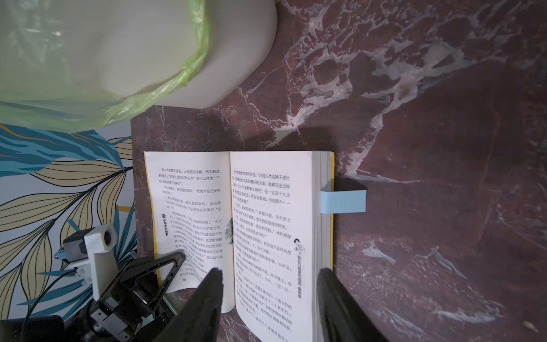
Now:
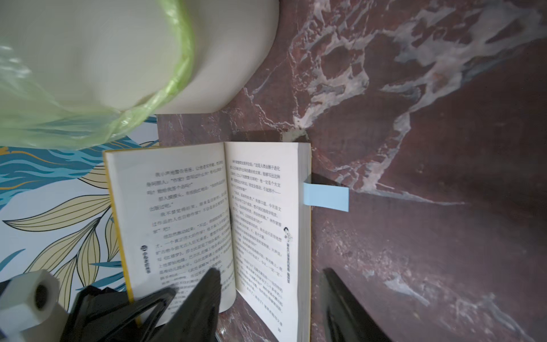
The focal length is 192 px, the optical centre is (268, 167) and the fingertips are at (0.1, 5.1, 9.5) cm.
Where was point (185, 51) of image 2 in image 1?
[203, 47]
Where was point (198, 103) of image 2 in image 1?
[192, 99]
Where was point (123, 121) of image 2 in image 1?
[124, 107]
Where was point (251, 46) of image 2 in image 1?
[253, 51]
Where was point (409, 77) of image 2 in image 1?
[382, 87]
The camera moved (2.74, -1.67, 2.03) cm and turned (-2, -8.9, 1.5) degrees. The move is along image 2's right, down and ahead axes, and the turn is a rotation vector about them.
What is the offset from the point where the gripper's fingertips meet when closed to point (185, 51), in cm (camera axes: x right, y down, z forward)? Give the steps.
In image 1: (203, 47)
Lens distortion: small
With the camera's turn undone = (203, 47) rotated by (2, 8.9, -1.5) degrees = (231, 44)
Disparity in x = 231 - 185 = 46 px
Pixels from centre = 231 - 268 = -37 px
Depth = (focal length · move right - pixels from centre · move ahead) / disparity = (192 · 2.74 - (-37) · 2.03) / 46 = (526.08 - (-75.11)) / 46 = 601.19 / 46 = 13.1 cm
Right of the camera ≈ -5.6 cm
Down from the camera ≈ -7.4 cm
Offset = (right, down, depth) - fingertips = (-5.6, -7.4, 13.1) - (0.1, 5.1, 9.5) = (-5.7, -12.5, 3.6) cm
Between the fingers? no
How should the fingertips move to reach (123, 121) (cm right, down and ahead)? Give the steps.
In image 1: (124, 107)
Lens distortion: small
With the camera's turn undone = (124, 107) rotated by (2, 8.9, -1.5) degrees = (163, 109)
Disparity in x = 163 - 123 = 40 px
Pixels from centre = 163 - 268 = -105 px
Depth = (focal length · move right - pixels from centre · move ahead) / disparity = (192 · 2.74 - (-105) · 2.03) / 40 = (526.08 - (-213.15)) / 40 = 739.23 / 40 = 18.5 cm
Right of the camera ≈ -14.0 cm
Down from the camera ≈ -4.2 cm
Offset = (right, down, depth) - fingertips = (-14.0, -4.2, 18.5) - (0.1, 5.1, 9.5) = (-14.1, -9.3, 9.0) cm
Between the fingers? no
